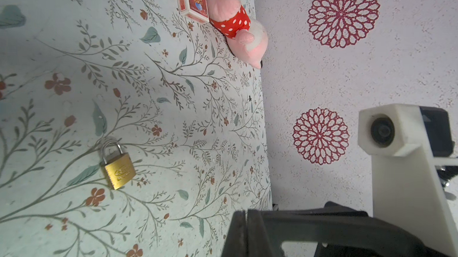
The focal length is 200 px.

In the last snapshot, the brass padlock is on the left.
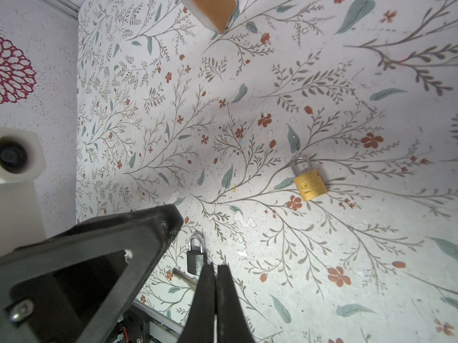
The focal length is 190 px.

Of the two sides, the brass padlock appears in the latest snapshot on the right.
